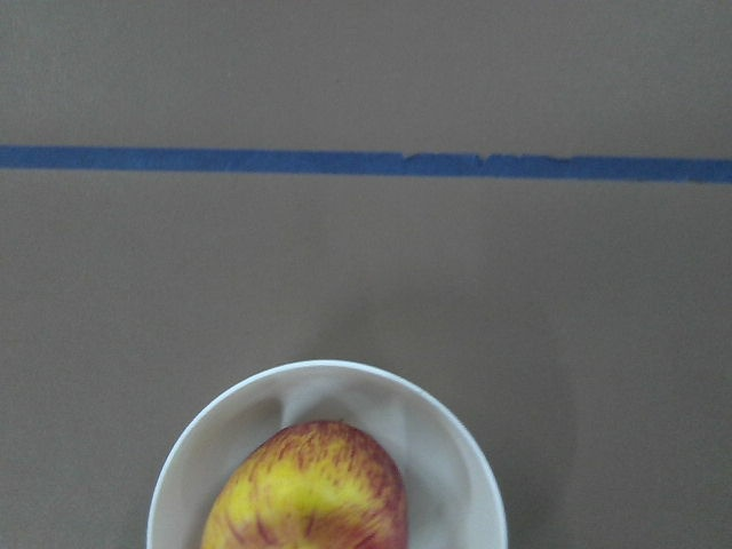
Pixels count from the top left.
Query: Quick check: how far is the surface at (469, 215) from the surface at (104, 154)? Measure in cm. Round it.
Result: They're about 16 cm apart.
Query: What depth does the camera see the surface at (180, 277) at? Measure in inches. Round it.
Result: 9 in or so.
